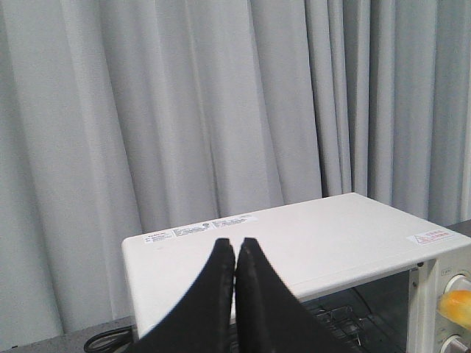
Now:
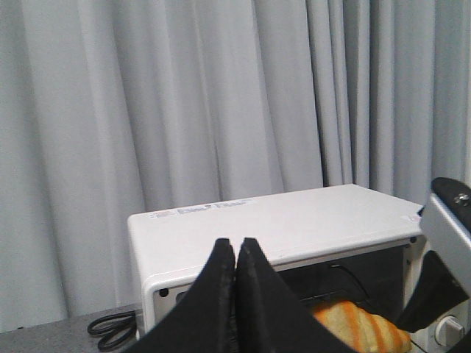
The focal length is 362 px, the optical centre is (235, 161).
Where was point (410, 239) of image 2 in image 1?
[417, 264]
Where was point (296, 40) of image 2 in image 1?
[294, 40]
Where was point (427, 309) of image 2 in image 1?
moved
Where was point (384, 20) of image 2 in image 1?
[385, 16]
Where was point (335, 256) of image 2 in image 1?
[342, 288]
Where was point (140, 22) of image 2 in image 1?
[129, 24]
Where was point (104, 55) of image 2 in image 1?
[91, 62]
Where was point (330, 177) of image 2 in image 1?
[329, 180]
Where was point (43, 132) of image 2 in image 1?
[30, 143]
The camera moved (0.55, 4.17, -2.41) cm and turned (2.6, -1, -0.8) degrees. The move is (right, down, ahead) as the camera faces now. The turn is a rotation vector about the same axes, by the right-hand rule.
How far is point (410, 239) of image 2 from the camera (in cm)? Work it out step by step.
Match in image 1: (417, 264)
Lens distortion: small
Without the rotation = (417, 264) rotated by (-2.6, 1, 0.8) degrees = (426, 286)
Shift in y = 286 - 239 = 47 px
Pixels from centre = 286 - 161 = 125 px
Depth = (focal length * move down - pixels from centre * move ahead) / shift = (362 * 4.17 - 125 * (-2.41)) / 47 = (1509.54 - (-301.25)) / 47 = 1810.79 / 47 = 38.5 cm
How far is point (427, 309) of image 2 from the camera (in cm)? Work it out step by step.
Match in image 1: it moved, so can't triangulate
Depth by eye ~ 26.9 cm
